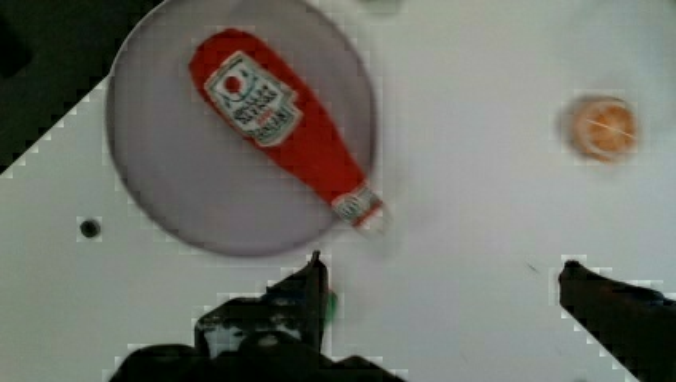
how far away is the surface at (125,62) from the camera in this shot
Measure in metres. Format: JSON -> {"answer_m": 0.416}
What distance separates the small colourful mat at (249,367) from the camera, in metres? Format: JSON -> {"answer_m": null}
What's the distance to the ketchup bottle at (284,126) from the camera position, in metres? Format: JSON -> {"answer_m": 0.406}
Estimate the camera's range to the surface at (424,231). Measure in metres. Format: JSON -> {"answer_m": 0.442}
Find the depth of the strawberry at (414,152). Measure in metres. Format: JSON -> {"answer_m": null}
